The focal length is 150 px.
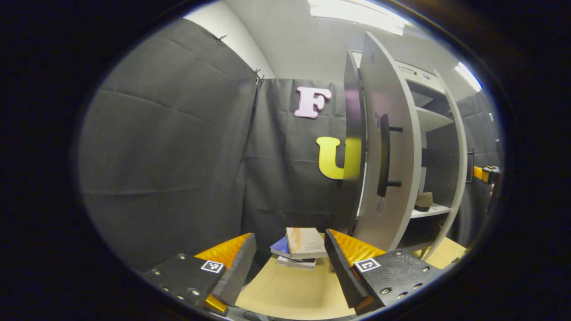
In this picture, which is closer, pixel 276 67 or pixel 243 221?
pixel 243 221

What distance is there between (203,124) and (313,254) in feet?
3.15

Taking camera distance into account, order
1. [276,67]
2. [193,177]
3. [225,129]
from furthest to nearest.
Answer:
1. [276,67]
2. [225,129]
3. [193,177]

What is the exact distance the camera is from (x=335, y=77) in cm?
227.2

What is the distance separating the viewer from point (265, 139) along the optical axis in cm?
105.4

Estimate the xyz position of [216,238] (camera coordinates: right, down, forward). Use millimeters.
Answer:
(-458, 566, 730)

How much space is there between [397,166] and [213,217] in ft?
3.04

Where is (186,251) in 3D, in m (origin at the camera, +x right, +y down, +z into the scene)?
(-0.562, 0.572, 0.501)

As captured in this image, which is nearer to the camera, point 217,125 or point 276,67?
point 217,125

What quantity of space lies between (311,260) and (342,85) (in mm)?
1535

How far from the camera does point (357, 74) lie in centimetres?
41.7

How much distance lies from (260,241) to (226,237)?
0.31 metres

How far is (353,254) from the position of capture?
0.08 m

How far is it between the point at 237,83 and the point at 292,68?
2.00m

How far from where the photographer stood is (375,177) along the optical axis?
32.2 cm

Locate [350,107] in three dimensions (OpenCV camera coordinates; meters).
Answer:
(0.307, -0.296, 0.588)

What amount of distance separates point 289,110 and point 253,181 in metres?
0.69

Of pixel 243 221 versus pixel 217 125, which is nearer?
pixel 217 125

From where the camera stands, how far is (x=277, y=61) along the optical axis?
6.728 feet

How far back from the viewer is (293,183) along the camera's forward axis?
1004mm

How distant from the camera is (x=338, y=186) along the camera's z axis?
3.182 ft

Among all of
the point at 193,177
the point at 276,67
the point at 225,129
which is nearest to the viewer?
the point at 193,177

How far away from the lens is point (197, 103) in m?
0.60
